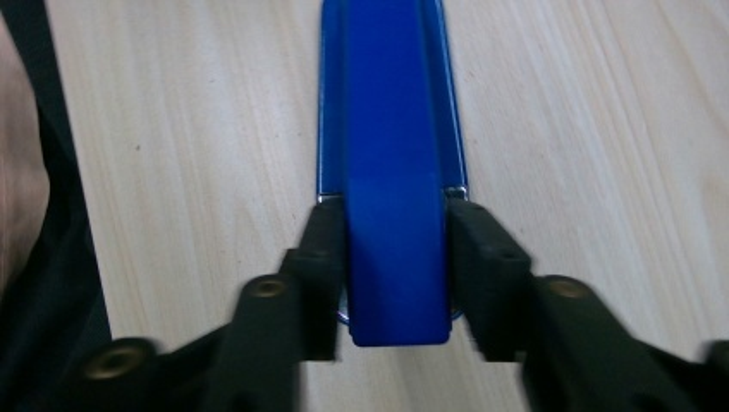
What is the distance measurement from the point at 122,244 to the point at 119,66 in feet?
0.254

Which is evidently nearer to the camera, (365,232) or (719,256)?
(365,232)

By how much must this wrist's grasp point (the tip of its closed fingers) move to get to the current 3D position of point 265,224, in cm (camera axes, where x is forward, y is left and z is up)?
(3.8, 4.8, -0.1)

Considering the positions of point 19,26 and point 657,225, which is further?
point 19,26

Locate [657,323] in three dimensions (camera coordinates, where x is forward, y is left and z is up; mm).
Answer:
(137, -109, -44)

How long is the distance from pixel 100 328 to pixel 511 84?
8.49 inches

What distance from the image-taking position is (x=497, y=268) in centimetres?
6.9

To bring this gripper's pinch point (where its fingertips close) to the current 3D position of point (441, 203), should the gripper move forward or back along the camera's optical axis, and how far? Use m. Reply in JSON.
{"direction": "back", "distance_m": 0.025}

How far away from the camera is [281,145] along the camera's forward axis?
0.153 meters

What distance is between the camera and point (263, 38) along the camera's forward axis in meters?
0.158

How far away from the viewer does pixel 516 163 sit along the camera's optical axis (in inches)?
5.77

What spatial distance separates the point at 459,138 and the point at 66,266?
0.205 meters

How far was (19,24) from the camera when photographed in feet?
0.584

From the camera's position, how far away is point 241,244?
0.491 feet

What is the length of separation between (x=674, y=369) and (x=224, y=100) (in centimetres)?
16.1

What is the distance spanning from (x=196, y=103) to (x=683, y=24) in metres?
0.200

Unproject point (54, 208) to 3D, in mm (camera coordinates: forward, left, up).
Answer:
(195, 163, -2)

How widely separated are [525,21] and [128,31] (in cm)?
17.0

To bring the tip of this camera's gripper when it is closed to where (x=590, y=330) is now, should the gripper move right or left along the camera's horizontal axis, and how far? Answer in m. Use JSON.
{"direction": "right", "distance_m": 0.026}

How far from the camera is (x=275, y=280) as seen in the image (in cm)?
7.0

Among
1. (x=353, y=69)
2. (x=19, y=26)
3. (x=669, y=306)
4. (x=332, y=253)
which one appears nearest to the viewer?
(x=332, y=253)

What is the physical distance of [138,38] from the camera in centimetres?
16.2

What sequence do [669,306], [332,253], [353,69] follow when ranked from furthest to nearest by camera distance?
[669,306] > [353,69] > [332,253]

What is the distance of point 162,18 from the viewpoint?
0.532ft

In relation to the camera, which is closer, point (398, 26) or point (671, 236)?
point (398, 26)

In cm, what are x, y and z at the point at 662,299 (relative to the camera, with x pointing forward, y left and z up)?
(13.8, -11.1, -3.5)

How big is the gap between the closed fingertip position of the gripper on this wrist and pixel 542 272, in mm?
69
